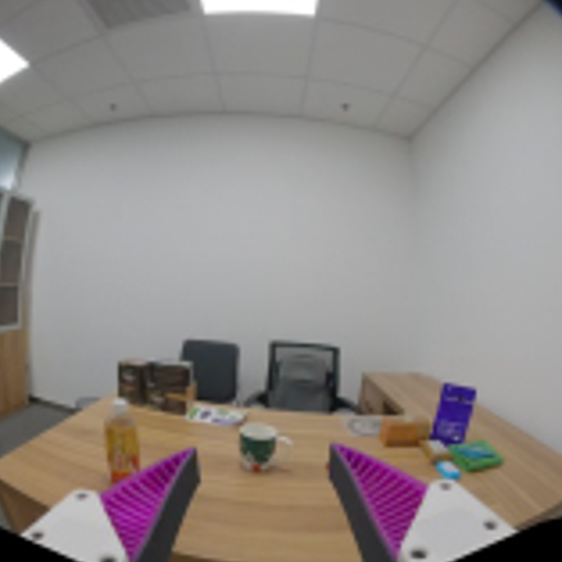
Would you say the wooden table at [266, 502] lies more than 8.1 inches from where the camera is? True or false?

true

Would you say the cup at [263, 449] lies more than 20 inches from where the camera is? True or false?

true

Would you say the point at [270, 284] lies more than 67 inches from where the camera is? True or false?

true

